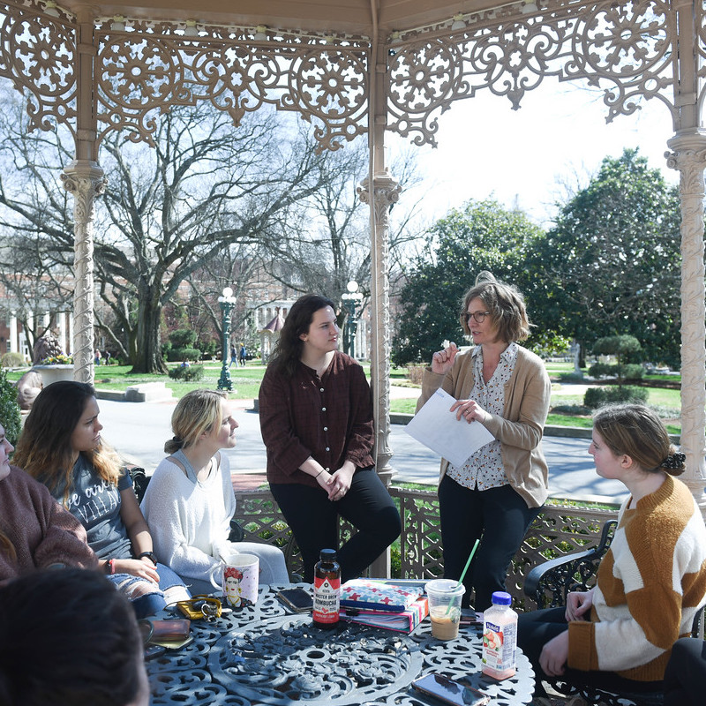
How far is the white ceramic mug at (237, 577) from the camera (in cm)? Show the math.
Opposite edges: (239, 553), (239, 607)
True span: about 17.4 cm
Span in pixels = 607 - 553 = 54 px
Focal length: about 660 px
Distance from the camera = focal length * true span / span in pixels = 660 * 17.4 / 54 = 212.7 cm
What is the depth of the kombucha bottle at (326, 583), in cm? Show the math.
Opposite edges: (328, 548), (325, 628)
True span: about 23.6 cm
Span in pixels = sqrt((328 - 325)^2 + (628 - 548)^2) = 80 px
Distance from the camera = focal length * true span / span in pixels = 660 * 23.6 / 80 = 194.7 cm
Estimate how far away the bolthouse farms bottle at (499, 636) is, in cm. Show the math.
Opposite edges: (500, 591), (497, 680)
True span: about 22.8 cm
Span in pixels = sqrt((500 - 497)^2 + (680 - 591)^2) = 89 px
Distance from the camera = focal length * true span / span in pixels = 660 * 22.8 / 89 = 169.1 cm
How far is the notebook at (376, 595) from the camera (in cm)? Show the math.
Opposite edges: (340, 587), (422, 594)
True span: about 26.1 cm
Span in pixels = sqrt((422 - 340)^2 + (594 - 587)^2) = 82 px
Distance from the camera = focal length * true span / span in pixels = 660 * 26.1 / 82 = 210.1 cm
